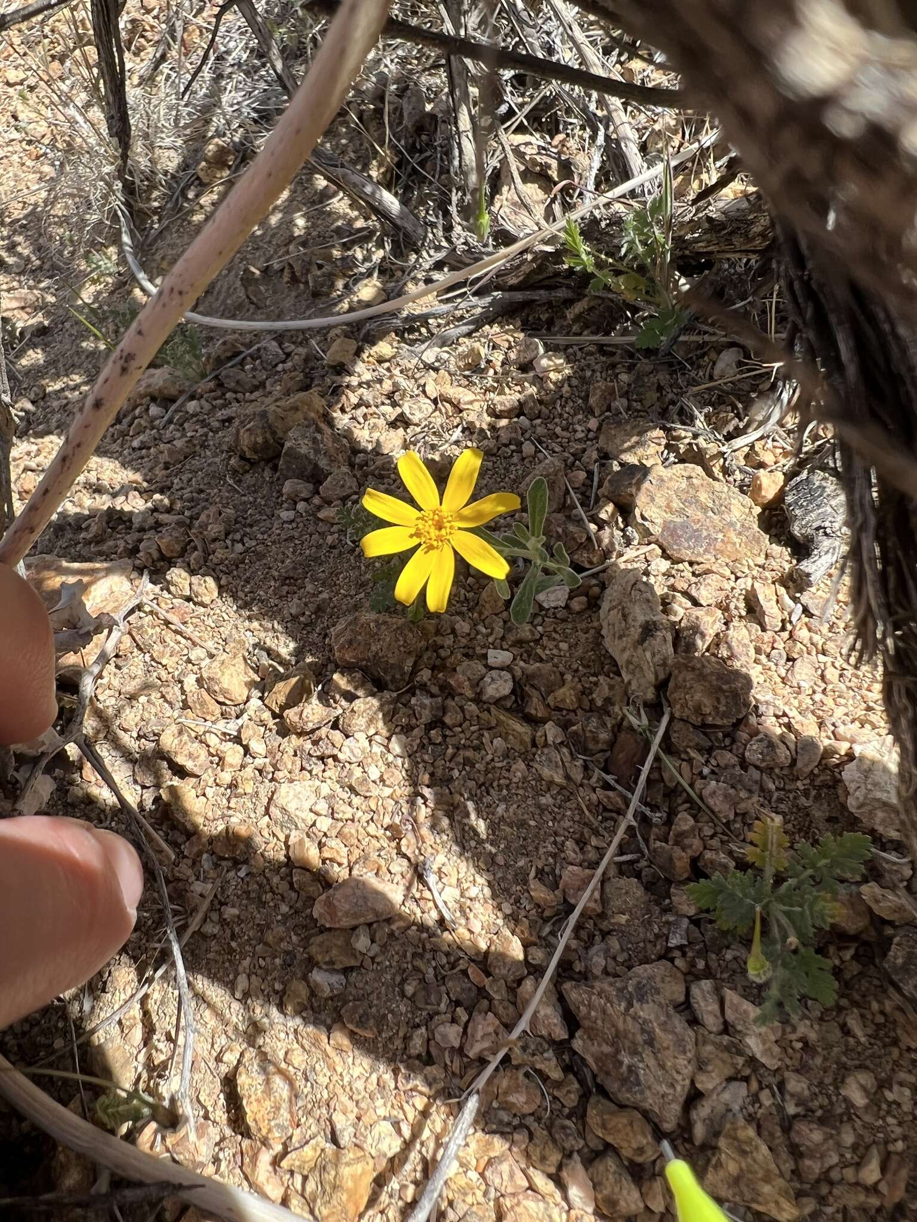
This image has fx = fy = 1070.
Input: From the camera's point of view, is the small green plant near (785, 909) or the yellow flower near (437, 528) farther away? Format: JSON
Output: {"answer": "yellow flower"}
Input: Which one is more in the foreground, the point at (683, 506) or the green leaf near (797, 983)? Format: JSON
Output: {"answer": "green leaf near (797, 983)"}
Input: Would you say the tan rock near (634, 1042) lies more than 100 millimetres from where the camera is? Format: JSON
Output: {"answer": true}
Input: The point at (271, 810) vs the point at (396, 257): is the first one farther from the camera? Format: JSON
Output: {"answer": false}
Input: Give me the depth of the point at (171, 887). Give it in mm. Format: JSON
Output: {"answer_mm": 222}
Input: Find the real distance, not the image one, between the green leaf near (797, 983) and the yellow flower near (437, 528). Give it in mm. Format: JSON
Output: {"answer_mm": 117}
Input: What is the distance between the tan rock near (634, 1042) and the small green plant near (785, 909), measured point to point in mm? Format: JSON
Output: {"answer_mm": 37}
